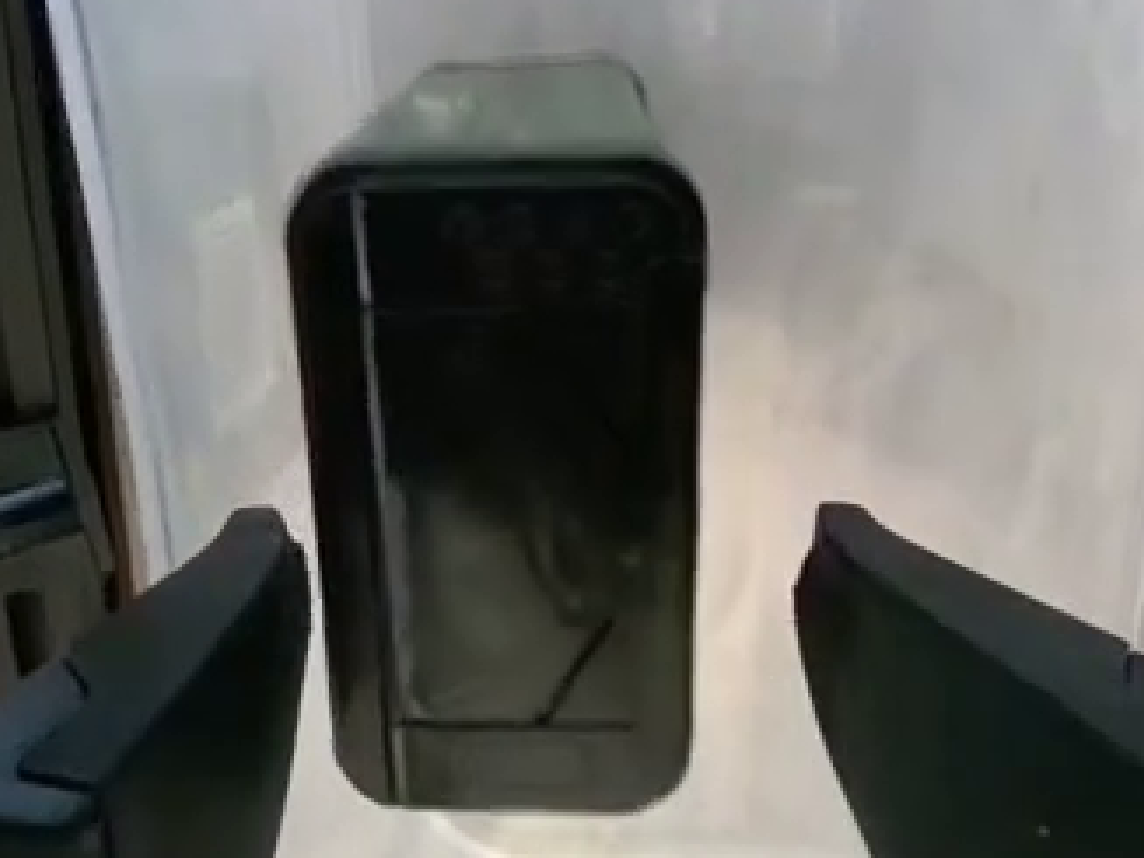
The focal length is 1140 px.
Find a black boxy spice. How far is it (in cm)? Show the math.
Position in the image: (505, 432)
Endpoints: (309, 436), (697, 436)
Size in pixels = 697 - 309 = 388 px
Physical size ≈ 3.1 cm
Depth = focal length * physical size / size in pixels = 1140 * 3.1 / 388 = 9.1 cm
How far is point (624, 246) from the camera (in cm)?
8.3
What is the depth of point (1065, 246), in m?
0.167
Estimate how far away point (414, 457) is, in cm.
8.9
